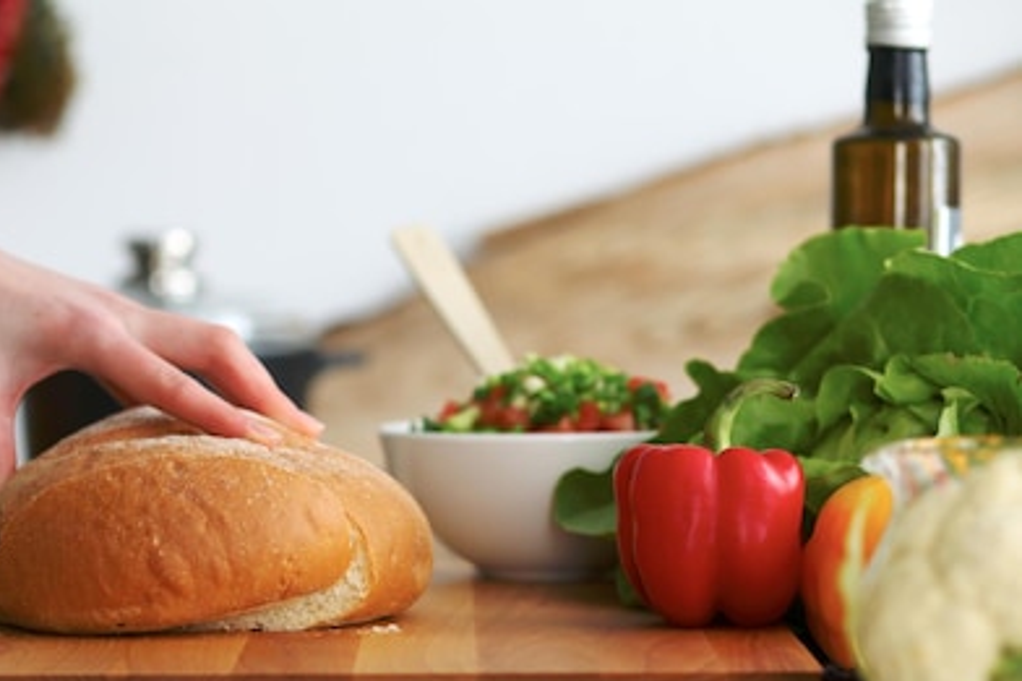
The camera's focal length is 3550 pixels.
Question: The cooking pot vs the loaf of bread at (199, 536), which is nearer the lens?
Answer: The loaf of bread.

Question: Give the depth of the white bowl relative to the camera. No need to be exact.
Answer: 6 ft.

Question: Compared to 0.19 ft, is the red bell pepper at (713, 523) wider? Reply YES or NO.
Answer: YES.

